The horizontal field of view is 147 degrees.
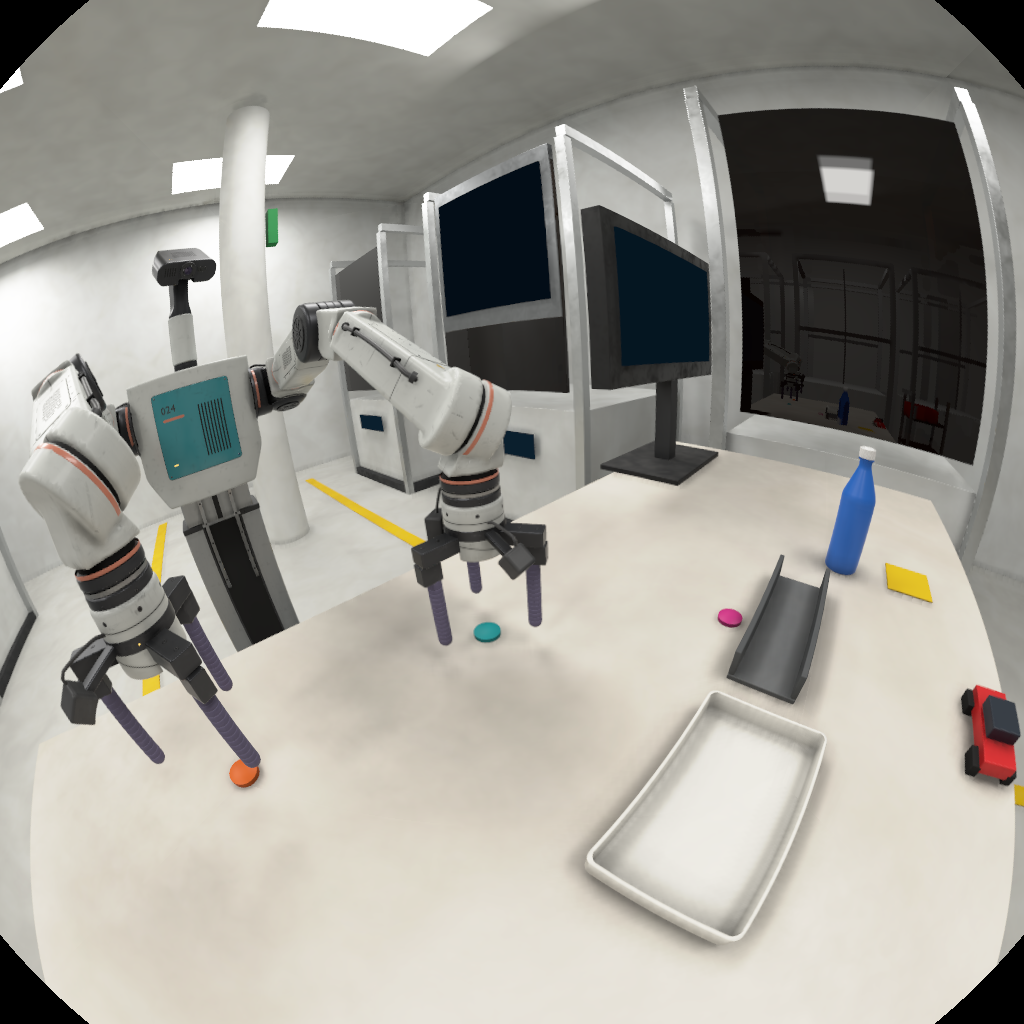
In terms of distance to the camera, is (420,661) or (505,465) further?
(505,465)

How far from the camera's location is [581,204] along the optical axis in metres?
2.938

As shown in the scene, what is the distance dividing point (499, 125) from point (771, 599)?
464.5 centimetres

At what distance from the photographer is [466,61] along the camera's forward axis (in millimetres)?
1623

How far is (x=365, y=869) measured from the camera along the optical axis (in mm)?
219

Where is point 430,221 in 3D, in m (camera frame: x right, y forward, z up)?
(-0.560, 2.207, 1.994)

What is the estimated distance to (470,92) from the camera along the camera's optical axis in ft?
6.813

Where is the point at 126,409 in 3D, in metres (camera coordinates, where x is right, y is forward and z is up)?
(-0.837, 0.561, 0.223)

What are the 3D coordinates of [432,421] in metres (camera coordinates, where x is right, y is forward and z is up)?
(-0.076, 0.370, 0.086)

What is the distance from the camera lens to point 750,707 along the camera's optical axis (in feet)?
1.034

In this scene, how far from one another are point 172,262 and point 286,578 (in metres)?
2.148

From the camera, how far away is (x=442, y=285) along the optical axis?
92.33 inches

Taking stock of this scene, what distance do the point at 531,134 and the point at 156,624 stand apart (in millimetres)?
4873

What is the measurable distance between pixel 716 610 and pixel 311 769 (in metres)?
0.542

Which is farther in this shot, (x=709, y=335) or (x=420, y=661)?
(x=709, y=335)

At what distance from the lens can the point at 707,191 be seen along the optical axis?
3.524 ft

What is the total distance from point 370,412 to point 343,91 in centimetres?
314.1

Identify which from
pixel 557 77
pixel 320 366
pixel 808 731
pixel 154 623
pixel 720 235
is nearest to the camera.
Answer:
pixel 154 623

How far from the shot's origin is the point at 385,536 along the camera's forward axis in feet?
9.092

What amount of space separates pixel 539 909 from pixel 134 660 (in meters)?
0.349

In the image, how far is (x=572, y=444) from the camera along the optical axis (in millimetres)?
2118

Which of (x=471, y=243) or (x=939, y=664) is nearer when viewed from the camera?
(x=939, y=664)

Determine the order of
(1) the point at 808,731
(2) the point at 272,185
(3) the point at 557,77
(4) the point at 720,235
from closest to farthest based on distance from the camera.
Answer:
(1) the point at 808,731
(4) the point at 720,235
(3) the point at 557,77
(2) the point at 272,185
